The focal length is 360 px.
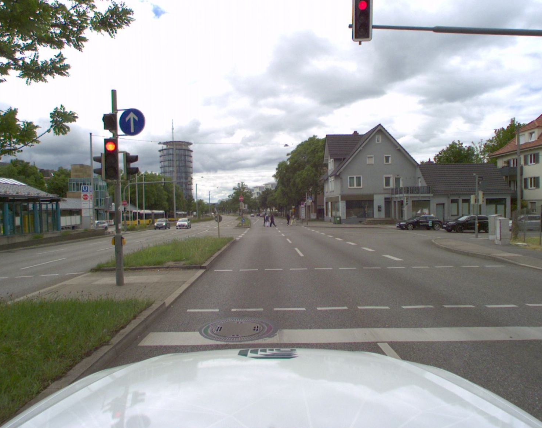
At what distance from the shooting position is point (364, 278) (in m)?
8.45

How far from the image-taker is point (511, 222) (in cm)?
1504

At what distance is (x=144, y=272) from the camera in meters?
9.41

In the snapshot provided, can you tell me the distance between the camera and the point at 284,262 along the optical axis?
1133 cm

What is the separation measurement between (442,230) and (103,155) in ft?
103

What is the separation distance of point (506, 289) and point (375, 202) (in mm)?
37863

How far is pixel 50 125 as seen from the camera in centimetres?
364

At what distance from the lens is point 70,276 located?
9147mm

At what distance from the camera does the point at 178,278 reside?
8.41 m

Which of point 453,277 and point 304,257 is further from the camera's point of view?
point 304,257

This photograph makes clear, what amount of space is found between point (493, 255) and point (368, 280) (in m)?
6.14

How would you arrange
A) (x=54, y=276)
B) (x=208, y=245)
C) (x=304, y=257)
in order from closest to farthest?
1. (x=54, y=276)
2. (x=304, y=257)
3. (x=208, y=245)

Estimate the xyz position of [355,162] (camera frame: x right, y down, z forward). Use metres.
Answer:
(10.22, -6.23, 43.87)

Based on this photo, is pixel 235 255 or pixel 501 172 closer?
pixel 235 255

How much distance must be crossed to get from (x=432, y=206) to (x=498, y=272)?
33.2m

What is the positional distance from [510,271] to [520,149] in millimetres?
38005

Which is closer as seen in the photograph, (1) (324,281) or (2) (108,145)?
(2) (108,145)

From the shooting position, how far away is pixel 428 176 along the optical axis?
41.8m

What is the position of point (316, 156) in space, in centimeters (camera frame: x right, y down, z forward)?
(759, -945, 6001)

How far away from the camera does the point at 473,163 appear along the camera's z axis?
43355 mm

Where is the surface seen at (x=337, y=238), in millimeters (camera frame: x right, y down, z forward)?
(3945, 1487, 21576)

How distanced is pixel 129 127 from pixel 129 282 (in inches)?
134

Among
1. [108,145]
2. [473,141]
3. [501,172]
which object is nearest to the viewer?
[108,145]
